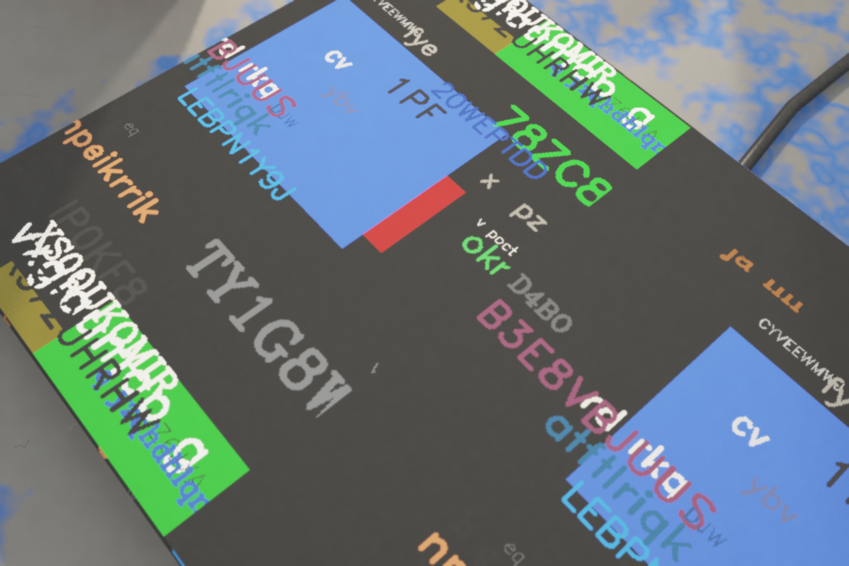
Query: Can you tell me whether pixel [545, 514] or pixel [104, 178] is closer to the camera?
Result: pixel [545, 514]
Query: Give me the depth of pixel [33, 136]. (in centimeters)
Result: 25.3
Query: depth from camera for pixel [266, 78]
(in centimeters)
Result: 23.1
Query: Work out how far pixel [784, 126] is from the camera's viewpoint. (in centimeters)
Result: 25.9
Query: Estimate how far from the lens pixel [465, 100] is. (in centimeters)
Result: 22.9
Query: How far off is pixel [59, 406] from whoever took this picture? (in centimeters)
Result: 21.1
